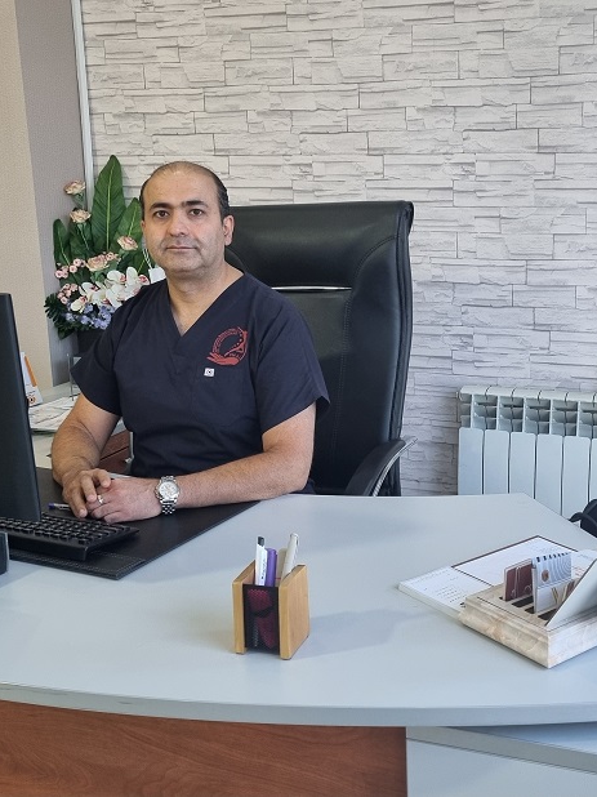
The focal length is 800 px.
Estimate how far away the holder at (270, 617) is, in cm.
97.3
